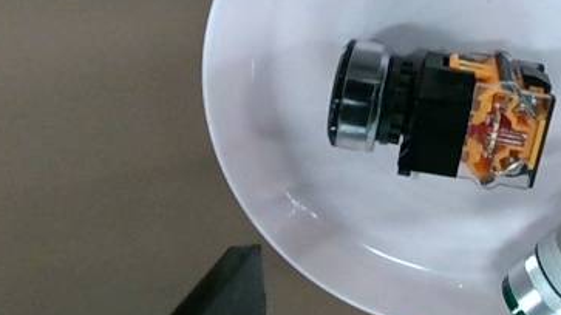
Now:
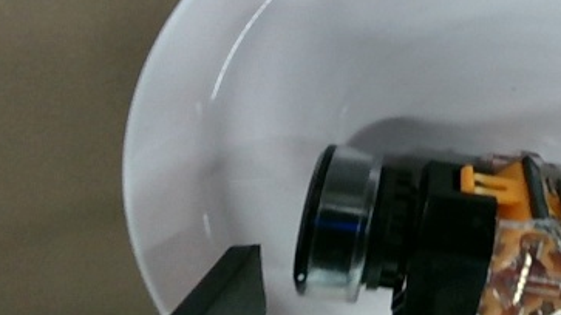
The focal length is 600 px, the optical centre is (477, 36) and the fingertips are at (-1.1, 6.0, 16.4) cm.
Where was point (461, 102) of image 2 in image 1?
[451, 12]
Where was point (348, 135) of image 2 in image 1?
[366, 36]
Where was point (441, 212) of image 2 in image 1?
[435, 79]
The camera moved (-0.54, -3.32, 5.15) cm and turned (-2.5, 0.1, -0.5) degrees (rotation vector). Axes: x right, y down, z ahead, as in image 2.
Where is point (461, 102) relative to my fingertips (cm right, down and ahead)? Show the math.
Match in image 1: (451, 12)
Lens distortion: small
Without the rotation = (451, 12) rotated by (2.5, -0.1, 0.5) degrees = (450, -15)
Parallax in y = -15 - 102 = -117 px
Pixels from centre = -15 - 36 = -51 px
Depth = (focal length · move down - pixels from centre · move ahead) / parallax = (600 · (-3.32) - (-51) · 5.15) / (-117) = (-1992 - (-262.65)) / (-117) = -1729.35 / (-117) = 14.8 cm
Right of the camera = (x - centre x) · depth / focal length = (461 - 477) · 14.8 / 600 = -0.4 cm
Down from the camera = (y - centre y) · depth / focal length = (102 - 36) · 14.8 / 600 = 1.6 cm
Offset = (right, down, depth) - fingertips = (-0.4, 1.6, 14.8) - (-1.1, 6.0, 16.4) = (0.7, -4.4, -1.6) cm
If I closed now, would that point be between the fingertips? no
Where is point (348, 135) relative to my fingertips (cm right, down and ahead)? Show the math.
Match in image 1: (366, 36)
Lens distortion: small
Without the rotation = (366, 36) rotated by (2.5, -0.1, 0.5) degrees = (365, 9)
Parallax in y = 9 - 135 = -126 px
Pixels from centre = 9 - 36 = -27 px
Depth = (focal length · move down - pixels from centre · move ahead) / parallax = (600 · (-3.32) - (-27) · 5.15) / (-126) = (-1992 - (-139.05)) / (-126) = -1852.95 / (-126) = 14.7 cm
Right of the camera = (x - centre x) · depth / focal length = (348 - 477) · 14.7 / 600 = -3.2 cm
Down from the camera = (y - centre y) · depth / focal length = (135 - 36) · 14.7 / 600 = 2.4 cm
Offset = (right, down, depth) - fingertips = (-3.2, 2.4, 14.7) - (-1.1, 6.0, 16.4) = (-2.1, -3.6, -1.7) cm
If I closed now, would that point be between the fingertips? no
